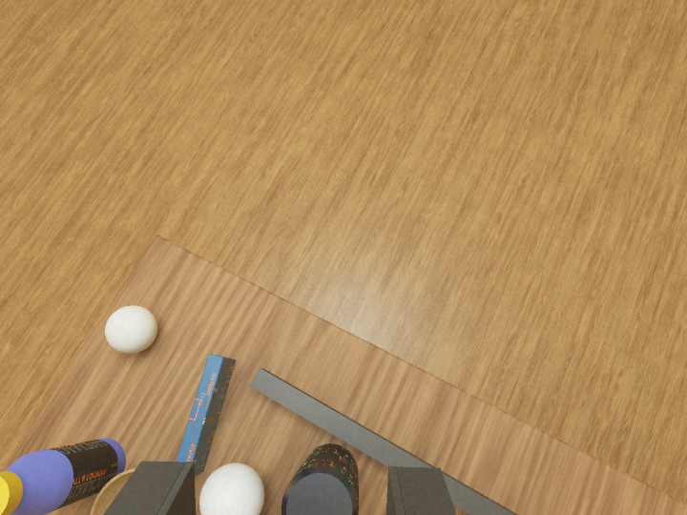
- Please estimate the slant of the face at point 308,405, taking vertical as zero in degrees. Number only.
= 90
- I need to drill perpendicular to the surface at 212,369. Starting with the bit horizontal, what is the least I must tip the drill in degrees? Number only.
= 90
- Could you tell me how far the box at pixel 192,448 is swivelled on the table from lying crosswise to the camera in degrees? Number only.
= 77
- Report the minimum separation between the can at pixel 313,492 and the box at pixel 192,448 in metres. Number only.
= 0.094
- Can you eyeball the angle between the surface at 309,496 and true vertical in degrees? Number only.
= 90
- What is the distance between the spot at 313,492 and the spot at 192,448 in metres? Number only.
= 0.148
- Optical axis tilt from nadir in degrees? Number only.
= 16
